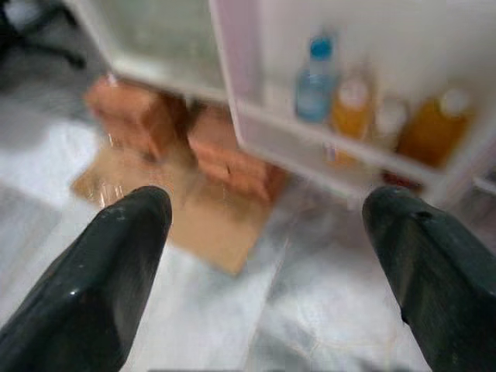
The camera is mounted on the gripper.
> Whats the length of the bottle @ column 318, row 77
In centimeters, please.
13.1 cm
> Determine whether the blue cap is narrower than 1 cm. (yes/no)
no
